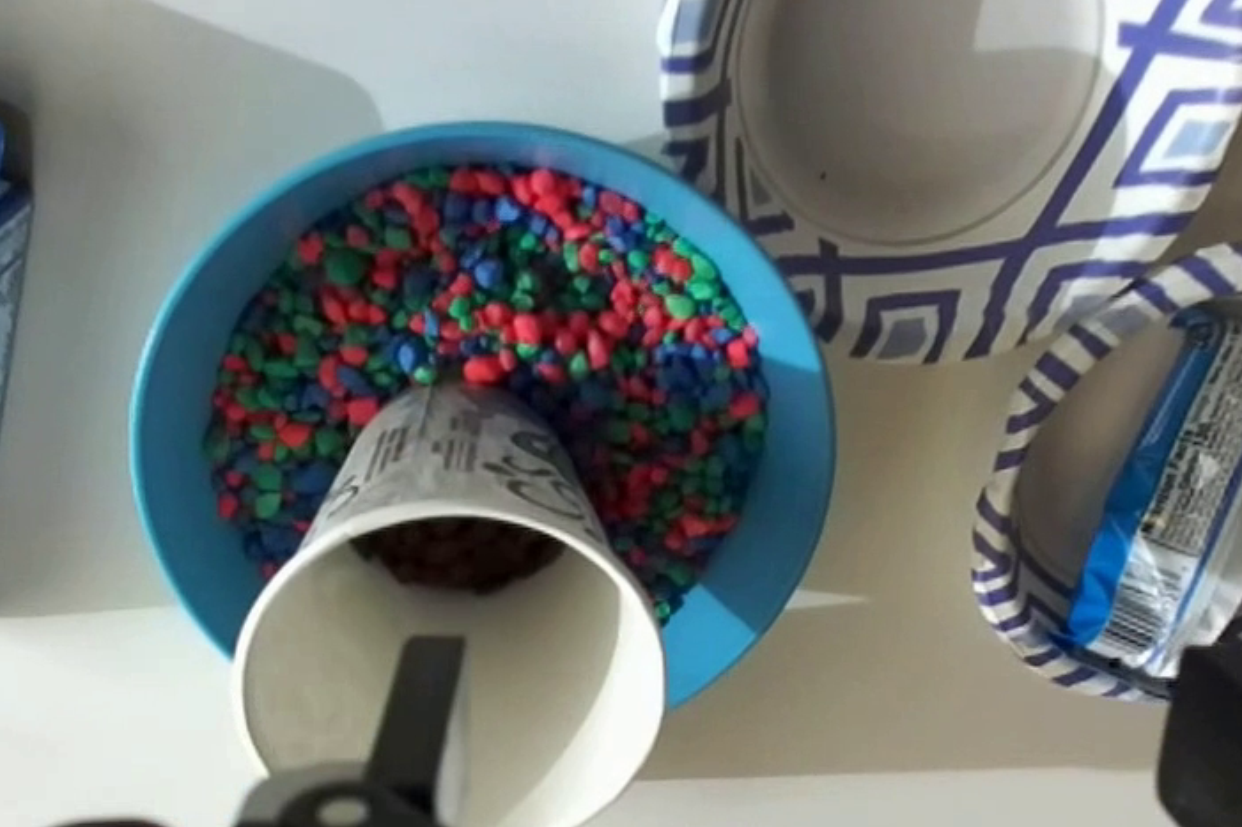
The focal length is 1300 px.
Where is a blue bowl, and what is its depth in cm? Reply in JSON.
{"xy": [748, 583], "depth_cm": 35.6}
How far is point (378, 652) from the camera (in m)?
0.332
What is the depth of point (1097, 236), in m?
0.346
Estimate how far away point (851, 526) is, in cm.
41.7
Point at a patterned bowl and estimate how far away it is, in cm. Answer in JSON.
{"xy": [954, 78], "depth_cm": 34.9}
